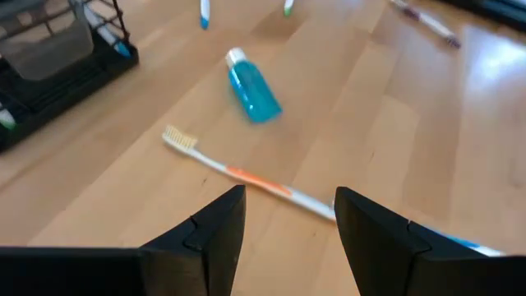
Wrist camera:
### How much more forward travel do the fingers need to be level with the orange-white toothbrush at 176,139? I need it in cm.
12.8

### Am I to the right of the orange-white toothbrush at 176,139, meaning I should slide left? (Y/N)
Y.

